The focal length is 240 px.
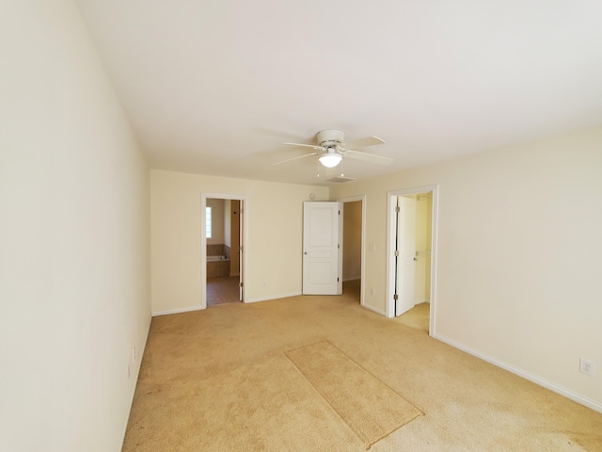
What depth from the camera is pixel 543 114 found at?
184 centimetres

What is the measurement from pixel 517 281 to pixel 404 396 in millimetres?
1675

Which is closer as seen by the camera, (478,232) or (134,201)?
(134,201)

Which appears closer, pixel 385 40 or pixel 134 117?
pixel 385 40

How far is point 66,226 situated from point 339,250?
4.52 metres

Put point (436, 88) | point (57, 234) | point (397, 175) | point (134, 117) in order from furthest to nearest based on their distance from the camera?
point (397, 175), point (134, 117), point (436, 88), point (57, 234)

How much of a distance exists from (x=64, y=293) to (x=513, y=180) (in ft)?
11.7

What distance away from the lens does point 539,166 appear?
235 centimetres

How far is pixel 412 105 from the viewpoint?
5.63 feet

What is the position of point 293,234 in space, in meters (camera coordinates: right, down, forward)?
(-0.15, 0.17, 5.03)

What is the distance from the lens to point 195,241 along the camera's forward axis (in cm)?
411

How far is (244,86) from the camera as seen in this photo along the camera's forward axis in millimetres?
1499

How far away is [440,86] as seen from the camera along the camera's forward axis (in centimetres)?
147

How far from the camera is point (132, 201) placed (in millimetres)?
2230

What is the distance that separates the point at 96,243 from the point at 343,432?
6.70ft

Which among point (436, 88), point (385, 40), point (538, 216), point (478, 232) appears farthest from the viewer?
point (478, 232)

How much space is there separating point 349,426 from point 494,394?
57.2 inches

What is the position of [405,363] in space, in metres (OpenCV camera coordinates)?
(1.15, 1.51, 2.63)

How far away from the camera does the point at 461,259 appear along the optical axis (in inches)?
117

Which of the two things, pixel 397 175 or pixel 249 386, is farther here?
pixel 397 175

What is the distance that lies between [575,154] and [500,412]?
2313 millimetres

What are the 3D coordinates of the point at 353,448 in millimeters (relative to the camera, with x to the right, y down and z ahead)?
(356, 1517, 1640)

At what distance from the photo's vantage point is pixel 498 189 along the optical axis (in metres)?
2.64
